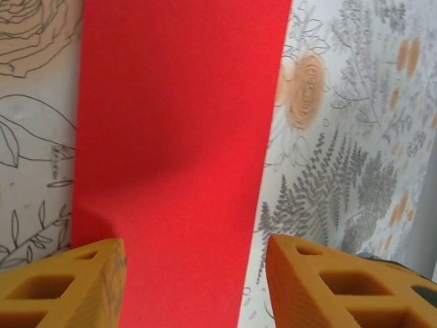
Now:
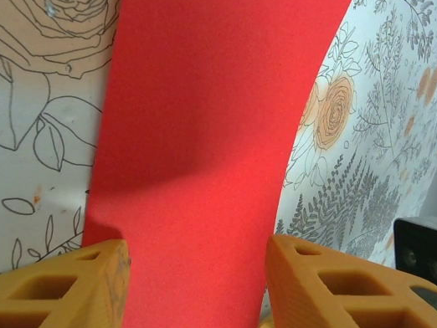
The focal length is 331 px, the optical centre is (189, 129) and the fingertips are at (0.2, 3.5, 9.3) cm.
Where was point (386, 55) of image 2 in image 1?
[355, 31]
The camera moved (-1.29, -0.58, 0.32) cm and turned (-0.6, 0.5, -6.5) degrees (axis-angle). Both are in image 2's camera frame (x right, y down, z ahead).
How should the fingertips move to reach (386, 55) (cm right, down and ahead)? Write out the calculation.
Same point in image 1: (355, 31)
Lens distortion: small
Corrected for the turn = (355, 31) rotated by (0.6, -0.5, 6.5) degrees = (362, 47)
Parallax in x = 362 - 386 = -24 px
Pixels from centre = 362 - 189 = 173 px
Depth = (focal length * move right - pixels from centre * move ahead) / parallax = (331 * (-1.29) - 173 * 0.32) / (-24) = (-426.99 - 55.36) / (-24) = -482.35 / (-24) = 20.1 cm
Right of the camera ≈ 12.1 cm
Down from the camera ≈ -4.6 cm
Offset = (right, down, depth) - fingertips = (12.1, -4.6, 20.1) - (0.2, 3.5, 9.3) = (11.9, -8.1, 10.8) cm
Between the fingers? no
